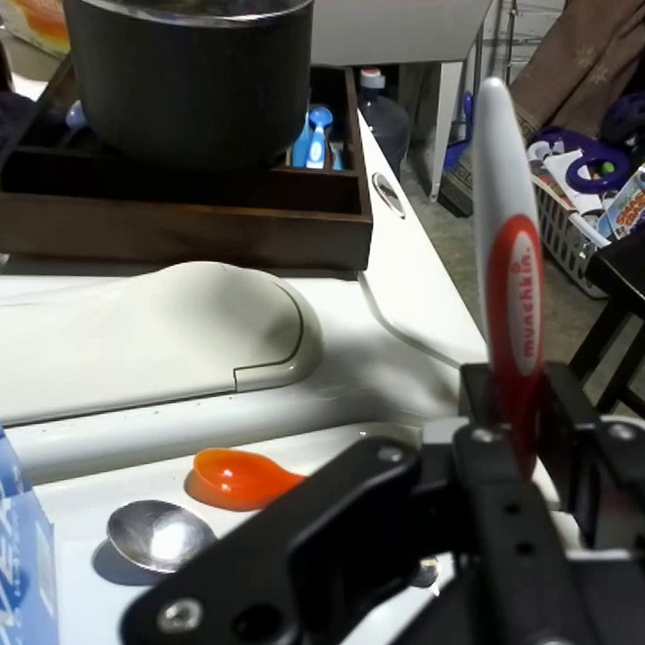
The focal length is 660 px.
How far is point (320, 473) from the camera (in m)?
0.11
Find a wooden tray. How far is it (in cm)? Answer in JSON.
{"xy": [179, 223], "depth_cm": 51.1}
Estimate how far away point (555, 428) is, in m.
0.15
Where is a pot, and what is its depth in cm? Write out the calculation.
Position in the image: (186, 80)
Endpoints: (78, 86), (309, 86)
Apparent span = 309 - 78 = 231 px
Real span ~ 17.8 cm
Depth = focal length * real span / apparent span = 660 * 17.8 / 231 = 50.9 cm
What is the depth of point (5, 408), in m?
0.41
